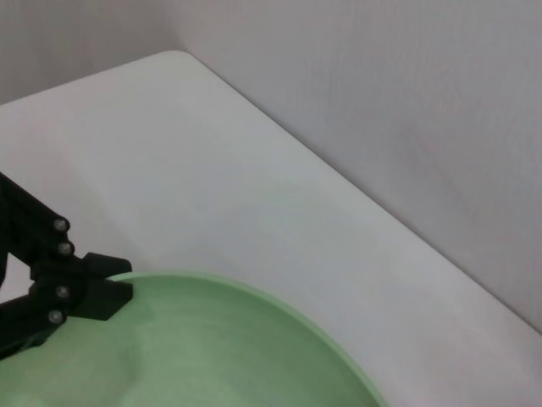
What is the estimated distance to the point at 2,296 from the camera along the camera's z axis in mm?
419

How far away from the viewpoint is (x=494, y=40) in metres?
0.346

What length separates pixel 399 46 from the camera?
1.344 ft

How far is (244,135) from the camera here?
57.9cm

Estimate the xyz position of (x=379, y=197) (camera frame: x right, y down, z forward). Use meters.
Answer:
(0.103, -0.007, 0.512)

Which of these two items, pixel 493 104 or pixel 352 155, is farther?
pixel 352 155

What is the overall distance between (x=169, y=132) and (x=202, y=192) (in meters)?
0.105

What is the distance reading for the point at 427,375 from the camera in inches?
15.15

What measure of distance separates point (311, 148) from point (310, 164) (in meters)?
0.028

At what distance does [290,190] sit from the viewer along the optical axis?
1.700 feet

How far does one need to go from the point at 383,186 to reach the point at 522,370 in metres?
0.197

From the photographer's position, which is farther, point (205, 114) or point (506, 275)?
point (205, 114)

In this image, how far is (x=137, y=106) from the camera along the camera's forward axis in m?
0.610

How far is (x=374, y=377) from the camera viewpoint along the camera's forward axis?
38.2cm

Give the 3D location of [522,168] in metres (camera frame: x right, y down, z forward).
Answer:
(0.178, -0.026, 0.374)

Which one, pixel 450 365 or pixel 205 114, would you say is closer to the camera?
pixel 450 365

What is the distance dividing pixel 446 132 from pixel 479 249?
0.344 feet

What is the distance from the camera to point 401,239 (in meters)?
0.477

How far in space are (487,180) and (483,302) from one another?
10.6 centimetres

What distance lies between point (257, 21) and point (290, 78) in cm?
6.9

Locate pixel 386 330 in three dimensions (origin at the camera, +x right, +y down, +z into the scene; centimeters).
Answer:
(8.7, 10.0, 41.0)
